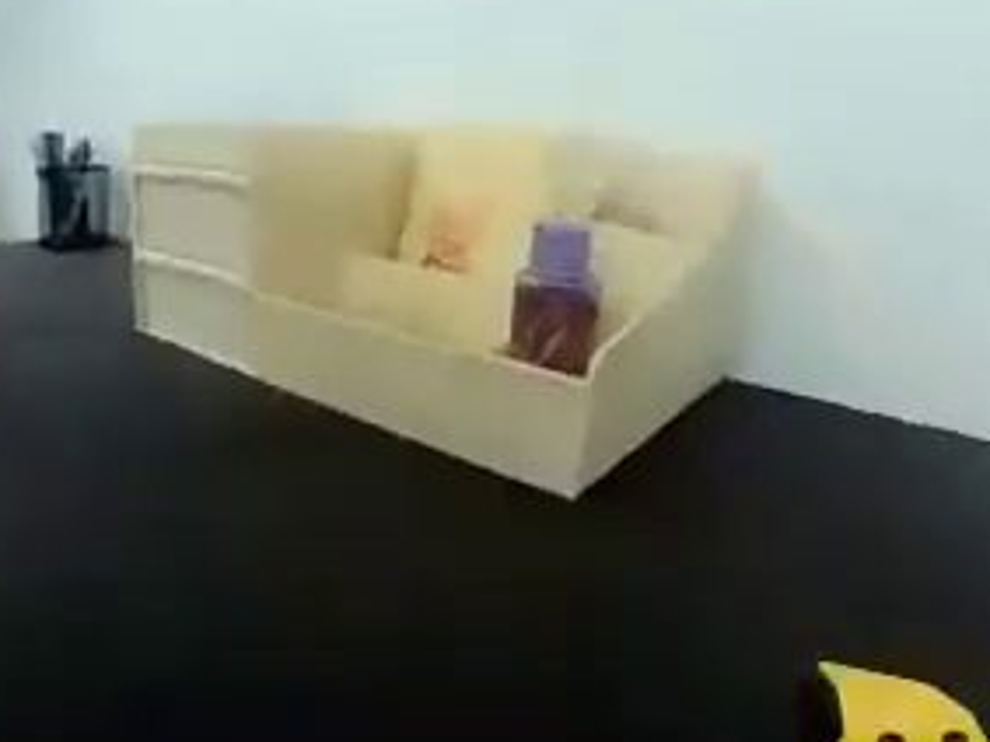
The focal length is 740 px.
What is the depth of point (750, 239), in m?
0.436
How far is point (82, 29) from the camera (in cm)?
86.9
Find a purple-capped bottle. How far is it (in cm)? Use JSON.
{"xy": [557, 292], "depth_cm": 31.8}
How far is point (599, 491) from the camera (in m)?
0.314
